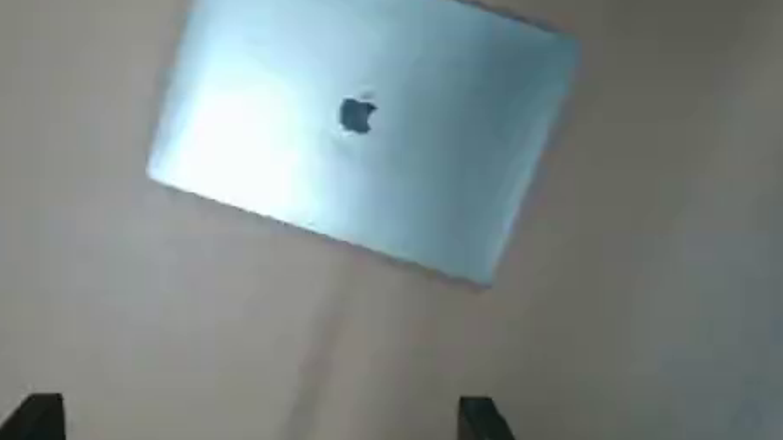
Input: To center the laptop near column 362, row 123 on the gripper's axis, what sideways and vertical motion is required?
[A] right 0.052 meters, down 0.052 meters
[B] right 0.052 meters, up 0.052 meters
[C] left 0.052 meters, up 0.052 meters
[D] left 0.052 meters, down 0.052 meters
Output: B
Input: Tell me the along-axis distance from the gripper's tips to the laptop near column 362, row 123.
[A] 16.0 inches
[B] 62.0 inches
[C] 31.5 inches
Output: A
